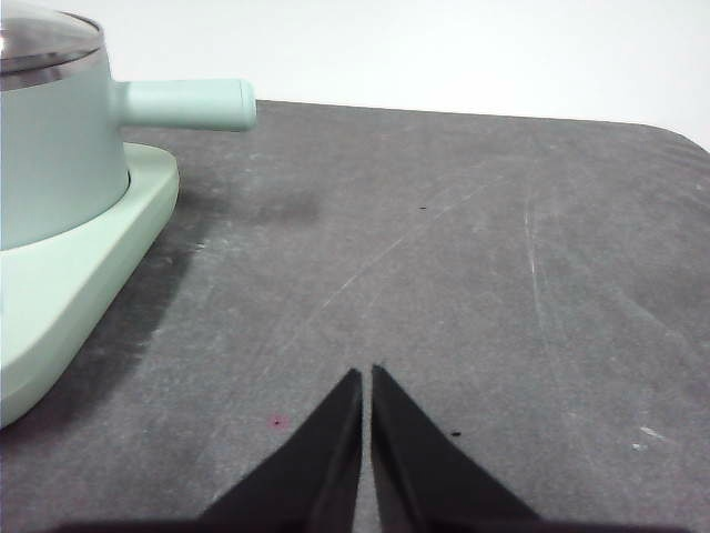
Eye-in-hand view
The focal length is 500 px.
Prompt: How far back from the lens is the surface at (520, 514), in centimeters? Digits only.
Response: 6.8

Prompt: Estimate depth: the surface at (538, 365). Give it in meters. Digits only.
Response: 0.292

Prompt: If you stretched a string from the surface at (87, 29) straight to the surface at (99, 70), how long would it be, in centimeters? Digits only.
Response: 4.7

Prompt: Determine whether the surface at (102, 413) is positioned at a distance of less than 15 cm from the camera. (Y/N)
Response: N.

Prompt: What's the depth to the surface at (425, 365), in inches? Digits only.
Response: 11.3

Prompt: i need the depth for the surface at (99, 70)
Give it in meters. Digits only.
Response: 0.276

